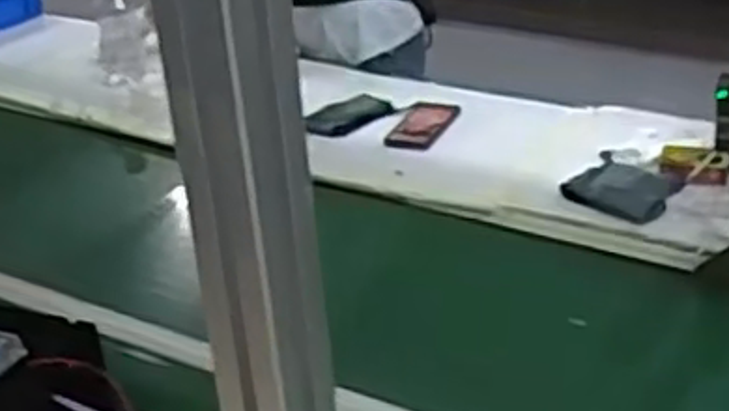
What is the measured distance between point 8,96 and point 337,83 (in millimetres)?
635

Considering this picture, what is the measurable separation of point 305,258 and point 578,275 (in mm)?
994

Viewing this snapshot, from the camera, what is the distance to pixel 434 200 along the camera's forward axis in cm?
161.3

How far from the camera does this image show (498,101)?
1889mm

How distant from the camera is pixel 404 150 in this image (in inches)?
69.04

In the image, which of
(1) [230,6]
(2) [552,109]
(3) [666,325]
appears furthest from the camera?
(2) [552,109]

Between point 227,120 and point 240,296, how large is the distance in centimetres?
8.4

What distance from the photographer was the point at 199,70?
1.494 feet

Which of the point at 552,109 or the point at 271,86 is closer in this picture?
the point at 271,86

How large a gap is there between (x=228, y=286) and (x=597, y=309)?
97.4cm

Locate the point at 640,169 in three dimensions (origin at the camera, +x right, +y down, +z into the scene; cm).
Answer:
(38.8, -5.1, 156.9)

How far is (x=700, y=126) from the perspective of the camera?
1.686m

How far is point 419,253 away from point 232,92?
3.668 feet

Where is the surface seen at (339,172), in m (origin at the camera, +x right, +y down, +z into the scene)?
(-0.036, -0.048, 1.670)

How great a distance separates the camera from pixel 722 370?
4.355 ft

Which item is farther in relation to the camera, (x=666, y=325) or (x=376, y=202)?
(x=376, y=202)

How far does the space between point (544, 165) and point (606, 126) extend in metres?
0.154

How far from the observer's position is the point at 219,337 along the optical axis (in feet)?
1.695

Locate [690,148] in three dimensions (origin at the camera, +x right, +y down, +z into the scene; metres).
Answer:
(0.476, -0.084, 1.623)

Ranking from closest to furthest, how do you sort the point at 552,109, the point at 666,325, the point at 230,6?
1. the point at 230,6
2. the point at 666,325
3. the point at 552,109

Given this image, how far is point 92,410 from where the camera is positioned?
1.211 meters

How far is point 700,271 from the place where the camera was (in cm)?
138.2
